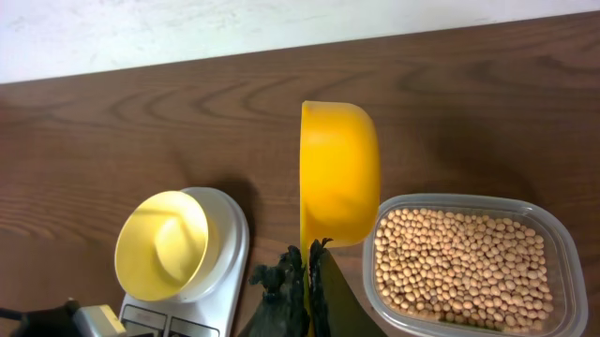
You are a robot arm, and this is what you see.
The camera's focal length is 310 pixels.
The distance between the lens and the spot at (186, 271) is 354 mm.
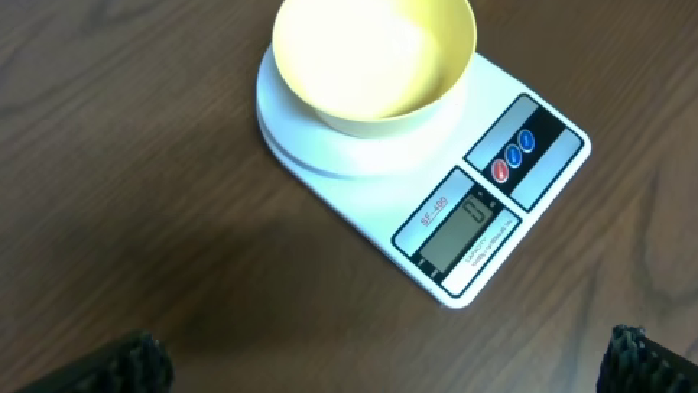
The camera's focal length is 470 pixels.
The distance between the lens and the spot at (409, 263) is 286 mm.
